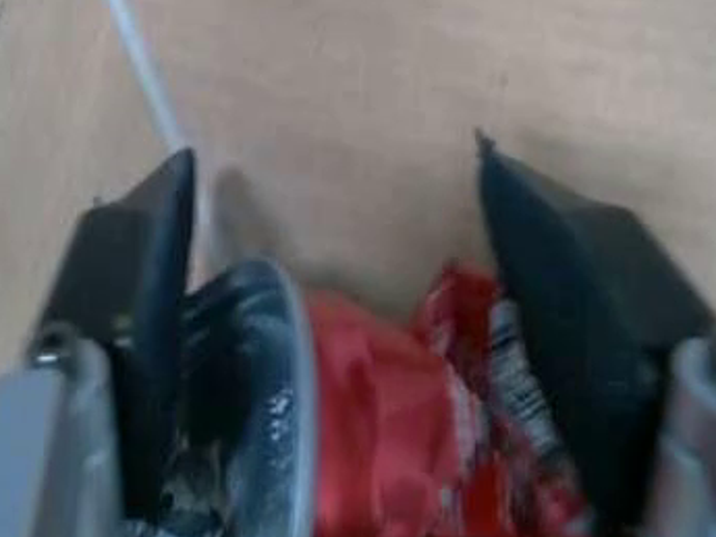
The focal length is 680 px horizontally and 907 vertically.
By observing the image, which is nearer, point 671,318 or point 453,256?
point 671,318

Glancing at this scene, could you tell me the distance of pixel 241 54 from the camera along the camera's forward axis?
0.14 meters

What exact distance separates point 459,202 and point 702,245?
47 millimetres

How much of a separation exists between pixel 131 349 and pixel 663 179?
0.11 metres

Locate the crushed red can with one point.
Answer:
(391, 490)

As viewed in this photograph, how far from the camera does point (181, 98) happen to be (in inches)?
5.59

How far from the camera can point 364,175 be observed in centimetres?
14.1

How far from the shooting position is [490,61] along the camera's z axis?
14.7 cm

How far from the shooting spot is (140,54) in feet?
0.47

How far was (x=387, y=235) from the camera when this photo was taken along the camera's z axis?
138 mm

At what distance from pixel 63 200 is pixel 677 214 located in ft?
0.41

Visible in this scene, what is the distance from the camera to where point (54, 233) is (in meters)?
0.14

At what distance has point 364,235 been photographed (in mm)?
138

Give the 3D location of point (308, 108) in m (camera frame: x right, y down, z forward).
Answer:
(-0.011, -0.026, 0.143)

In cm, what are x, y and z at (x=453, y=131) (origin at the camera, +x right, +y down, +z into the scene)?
(1.9, -2.2, 14.3)

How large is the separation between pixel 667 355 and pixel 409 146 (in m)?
0.06

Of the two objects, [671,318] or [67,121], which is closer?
[671,318]
